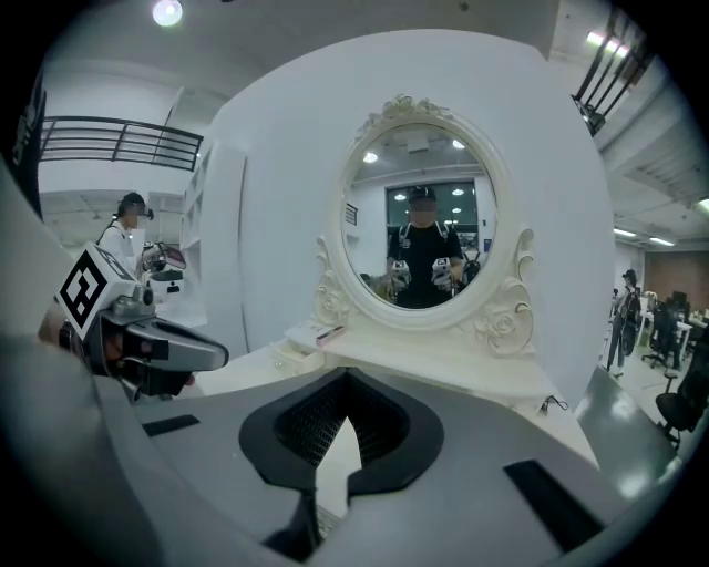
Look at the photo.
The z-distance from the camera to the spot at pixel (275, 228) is 748 mm.
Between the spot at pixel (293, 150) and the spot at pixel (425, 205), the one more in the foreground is the spot at pixel (425, 205).
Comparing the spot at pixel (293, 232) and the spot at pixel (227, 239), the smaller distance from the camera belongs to the spot at pixel (293, 232).
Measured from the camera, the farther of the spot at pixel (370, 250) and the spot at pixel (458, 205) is the spot at pixel (370, 250).
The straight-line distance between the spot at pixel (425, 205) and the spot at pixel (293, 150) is 701 mm.
